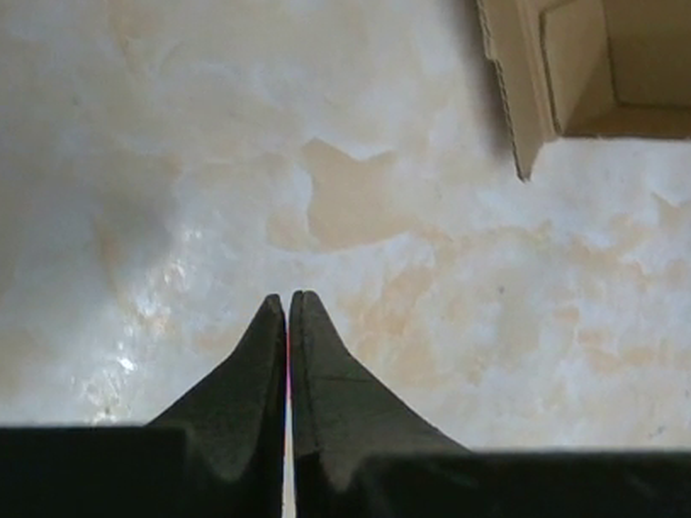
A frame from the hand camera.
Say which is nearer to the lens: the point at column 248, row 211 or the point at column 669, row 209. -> The point at column 248, row 211
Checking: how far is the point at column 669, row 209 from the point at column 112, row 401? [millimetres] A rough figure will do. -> Roughly 216 millimetres
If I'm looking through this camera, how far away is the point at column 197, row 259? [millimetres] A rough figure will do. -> Roughly 177 millimetres
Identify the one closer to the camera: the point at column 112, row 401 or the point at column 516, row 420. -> The point at column 112, row 401
